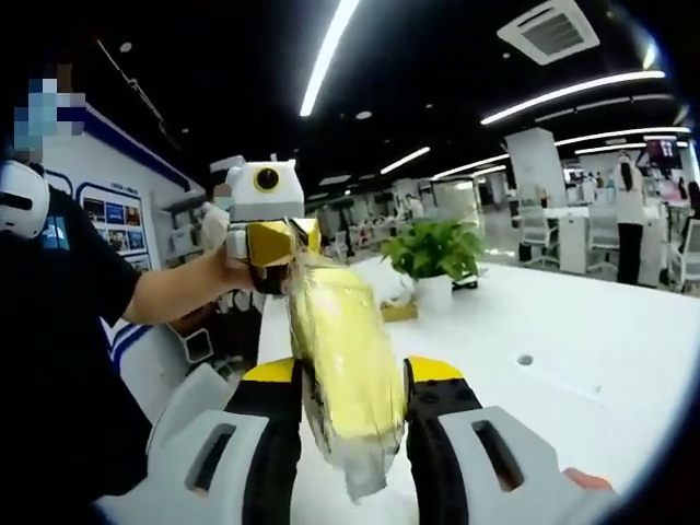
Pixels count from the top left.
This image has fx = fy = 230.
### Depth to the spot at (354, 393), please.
0.2 ft.

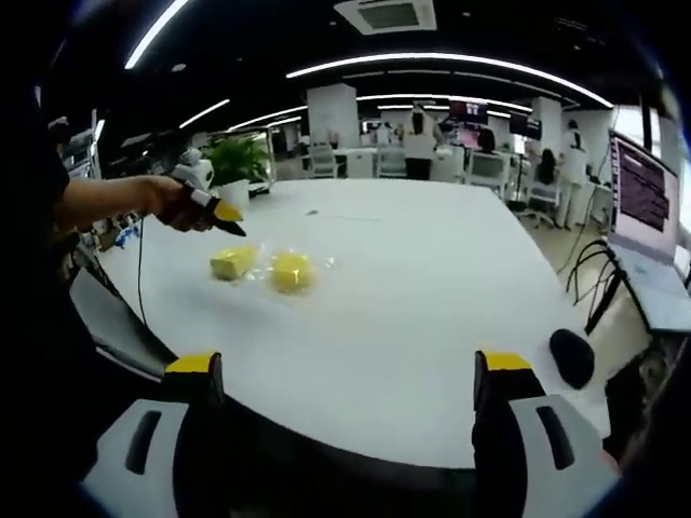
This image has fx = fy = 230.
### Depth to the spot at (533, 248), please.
1.4 ft.

